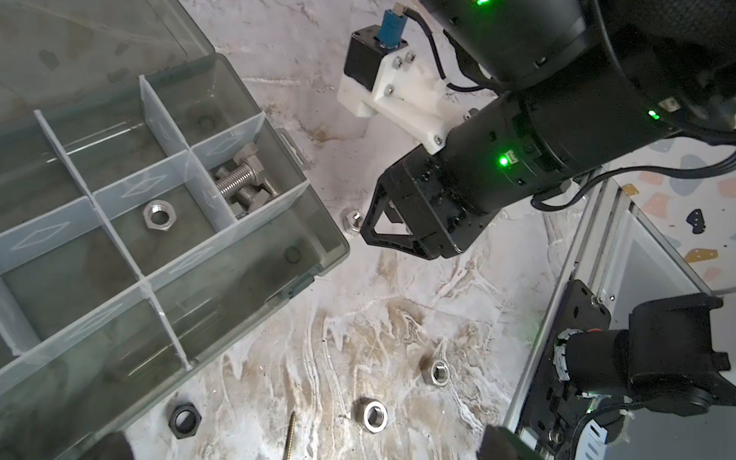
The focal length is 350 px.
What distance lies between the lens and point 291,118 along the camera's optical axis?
1.218ft

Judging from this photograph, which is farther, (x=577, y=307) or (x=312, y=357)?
(x=577, y=307)

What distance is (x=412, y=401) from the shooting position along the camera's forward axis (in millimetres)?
342

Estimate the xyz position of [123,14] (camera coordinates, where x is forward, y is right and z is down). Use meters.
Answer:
(0.311, -0.229, -0.189)

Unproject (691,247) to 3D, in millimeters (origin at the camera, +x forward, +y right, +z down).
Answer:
(645, 493, 28)

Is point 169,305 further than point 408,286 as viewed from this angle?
No

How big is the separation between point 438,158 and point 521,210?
0.308 meters

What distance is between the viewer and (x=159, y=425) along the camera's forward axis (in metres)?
0.232

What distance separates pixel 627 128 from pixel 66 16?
16.27 inches

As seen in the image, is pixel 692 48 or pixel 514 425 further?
pixel 514 425

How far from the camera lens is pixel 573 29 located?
0.500ft

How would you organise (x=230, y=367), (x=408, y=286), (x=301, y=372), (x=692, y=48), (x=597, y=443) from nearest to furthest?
1. (x=692, y=48)
2. (x=230, y=367)
3. (x=301, y=372)
4. (x=408, y=286)
5. (x=597, y=443)

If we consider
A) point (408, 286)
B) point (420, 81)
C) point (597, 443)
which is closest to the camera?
point (420, 81)

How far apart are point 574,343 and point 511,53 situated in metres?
0.371

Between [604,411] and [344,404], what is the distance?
337 millimetres

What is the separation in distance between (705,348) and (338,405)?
12.06 inches

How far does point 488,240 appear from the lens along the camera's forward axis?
45.8cm

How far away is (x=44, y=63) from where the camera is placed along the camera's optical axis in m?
0.264

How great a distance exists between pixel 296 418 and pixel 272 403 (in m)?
0.024

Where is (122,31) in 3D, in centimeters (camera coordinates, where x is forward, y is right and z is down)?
(30.6, -22.7, -17.2)

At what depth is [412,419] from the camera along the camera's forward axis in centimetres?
33.6

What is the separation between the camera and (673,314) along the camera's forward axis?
1.203ft

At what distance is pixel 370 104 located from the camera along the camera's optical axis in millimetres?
253
